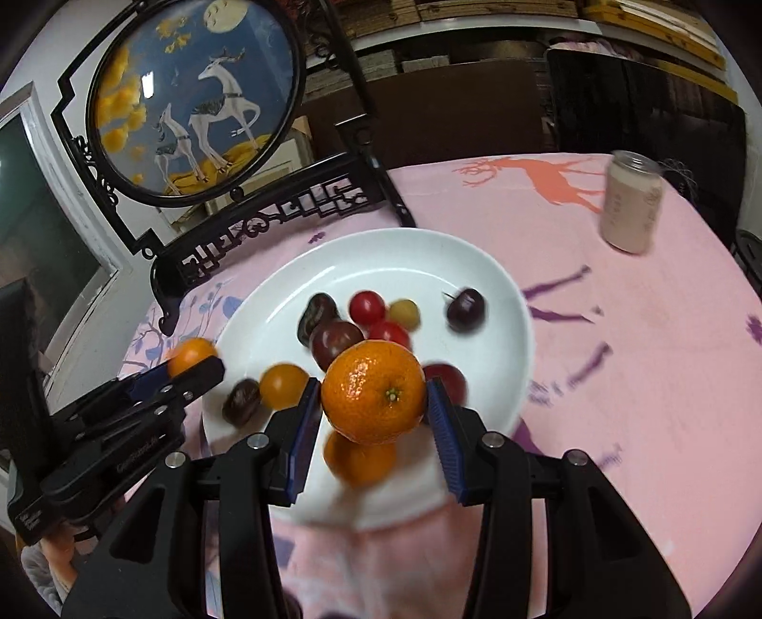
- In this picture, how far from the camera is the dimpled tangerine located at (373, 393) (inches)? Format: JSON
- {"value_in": 4.1}
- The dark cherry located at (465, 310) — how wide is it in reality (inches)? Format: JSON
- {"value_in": 1.2}
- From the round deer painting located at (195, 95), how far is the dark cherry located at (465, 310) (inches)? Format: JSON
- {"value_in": 14.8}
